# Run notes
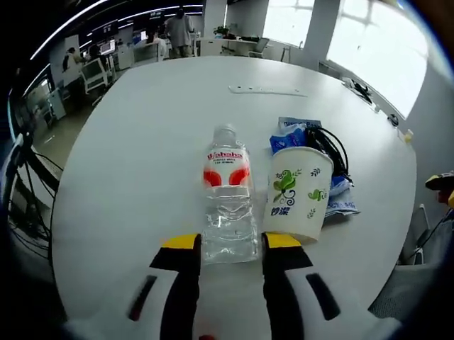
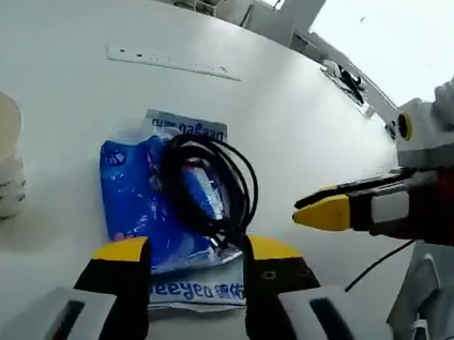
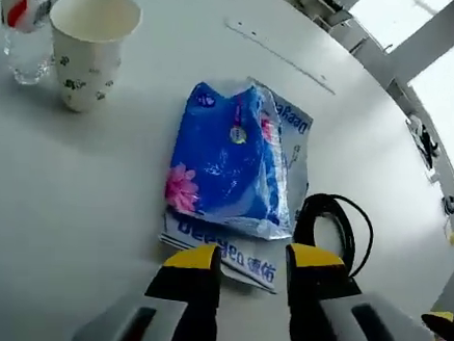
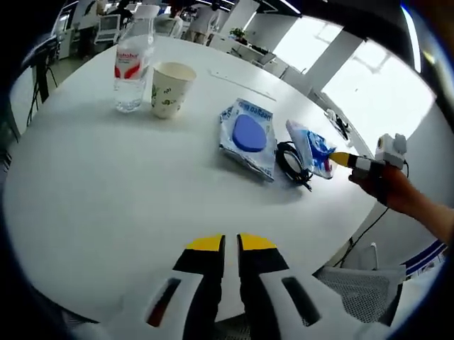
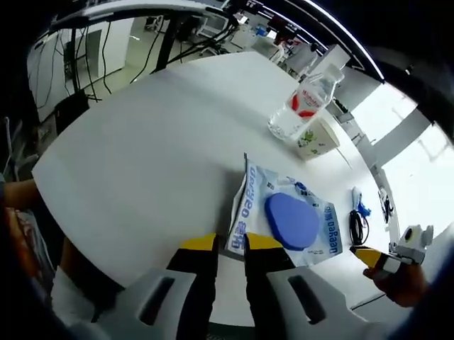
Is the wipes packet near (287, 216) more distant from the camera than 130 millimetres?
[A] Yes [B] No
[A] Yes
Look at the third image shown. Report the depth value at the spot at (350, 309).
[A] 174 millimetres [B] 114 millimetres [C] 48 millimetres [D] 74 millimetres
[C] 48 millimetres
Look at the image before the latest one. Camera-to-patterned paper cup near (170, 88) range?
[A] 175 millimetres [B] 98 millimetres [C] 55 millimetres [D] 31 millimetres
[A] 175 millimetres
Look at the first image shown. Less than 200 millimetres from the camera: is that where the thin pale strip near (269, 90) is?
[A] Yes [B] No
[B] No
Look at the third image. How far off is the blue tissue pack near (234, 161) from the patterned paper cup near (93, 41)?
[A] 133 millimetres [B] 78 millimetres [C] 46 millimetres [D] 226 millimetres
[A] 133 millimetres
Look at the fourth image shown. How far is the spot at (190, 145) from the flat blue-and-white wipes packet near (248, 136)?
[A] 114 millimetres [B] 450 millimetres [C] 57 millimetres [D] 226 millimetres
[A] 114 millimetres
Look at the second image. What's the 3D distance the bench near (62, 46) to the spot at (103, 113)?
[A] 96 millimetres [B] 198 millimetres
[B] 198 millimetres
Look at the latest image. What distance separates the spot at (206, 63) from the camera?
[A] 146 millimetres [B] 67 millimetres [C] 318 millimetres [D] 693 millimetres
[C] 318 millimetres
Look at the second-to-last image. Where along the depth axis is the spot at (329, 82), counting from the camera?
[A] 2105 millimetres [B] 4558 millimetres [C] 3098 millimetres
[A] 2105 millimetres
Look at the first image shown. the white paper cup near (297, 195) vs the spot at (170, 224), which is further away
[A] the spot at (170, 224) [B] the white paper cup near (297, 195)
[A] the spot at (170, 224)
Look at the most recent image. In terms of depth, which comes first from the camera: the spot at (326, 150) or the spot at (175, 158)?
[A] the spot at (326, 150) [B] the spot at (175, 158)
[B] the spot at (175, 158)
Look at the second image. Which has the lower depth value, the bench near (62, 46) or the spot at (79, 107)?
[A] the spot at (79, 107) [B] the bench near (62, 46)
[A] the spot at (79, 107)
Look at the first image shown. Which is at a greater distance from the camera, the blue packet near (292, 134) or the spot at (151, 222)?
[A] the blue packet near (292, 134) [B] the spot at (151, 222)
[A] the blue packet near (292, 134)
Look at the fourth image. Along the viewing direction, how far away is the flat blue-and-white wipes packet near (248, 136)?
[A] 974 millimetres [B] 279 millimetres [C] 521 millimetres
[B] 279 millimetres
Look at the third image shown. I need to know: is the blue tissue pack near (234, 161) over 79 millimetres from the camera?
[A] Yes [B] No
[A] Yes
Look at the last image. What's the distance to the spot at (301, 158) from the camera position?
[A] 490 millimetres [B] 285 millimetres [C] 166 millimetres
[B] 285 millimetres
